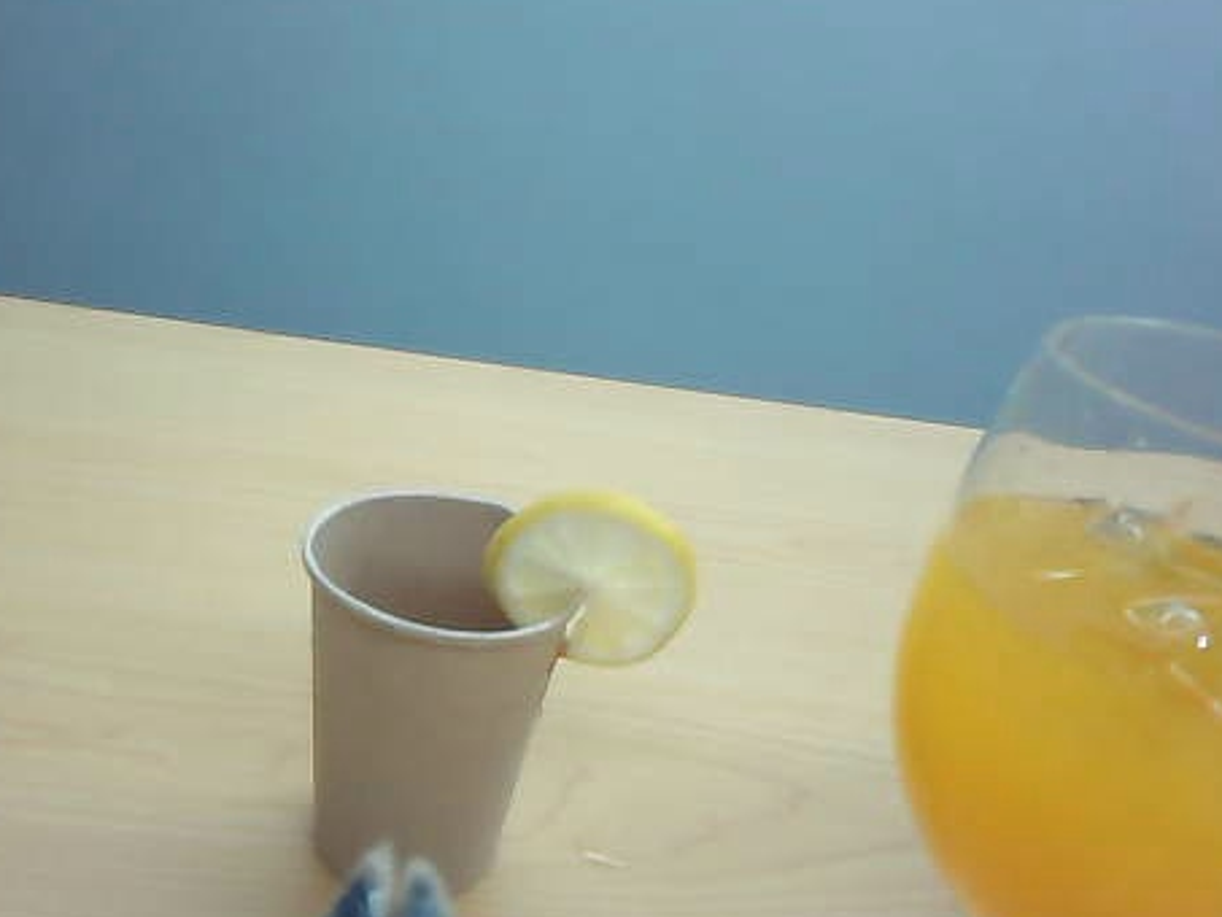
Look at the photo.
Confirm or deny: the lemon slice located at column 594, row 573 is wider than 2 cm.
Yes
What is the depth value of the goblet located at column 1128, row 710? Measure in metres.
Around 0.166 m
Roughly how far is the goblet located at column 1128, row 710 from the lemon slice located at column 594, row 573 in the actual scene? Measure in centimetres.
Around 15.4 cm
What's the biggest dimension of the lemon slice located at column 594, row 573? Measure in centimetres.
Around 5.3 cm
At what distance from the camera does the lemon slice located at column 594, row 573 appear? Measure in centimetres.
Around 30.7 cm
